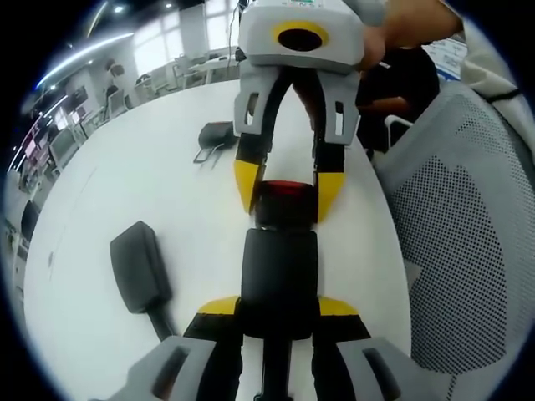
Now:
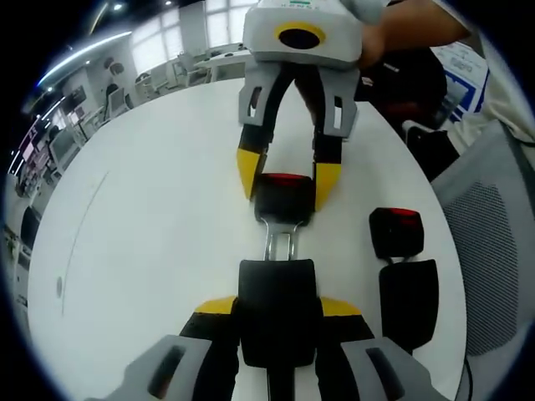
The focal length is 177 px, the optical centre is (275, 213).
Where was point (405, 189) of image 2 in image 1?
hidden
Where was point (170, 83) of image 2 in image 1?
[170, 84]
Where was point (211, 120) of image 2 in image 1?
[173, 122]
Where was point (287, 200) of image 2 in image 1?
moved
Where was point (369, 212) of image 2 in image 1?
hidden
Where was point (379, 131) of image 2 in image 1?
hidden
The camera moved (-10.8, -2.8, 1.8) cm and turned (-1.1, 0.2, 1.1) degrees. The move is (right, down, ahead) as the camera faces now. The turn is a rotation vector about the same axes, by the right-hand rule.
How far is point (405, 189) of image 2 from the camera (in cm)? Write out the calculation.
Match in image 1: hidden, so can't triangulate
Depth by eye ≈ 18.5 cm
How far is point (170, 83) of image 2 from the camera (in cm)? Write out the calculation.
Match in image 1: (170, 84)
Lens distortion: too large to triangulate
Depth by eye ≈ 229.3 cm
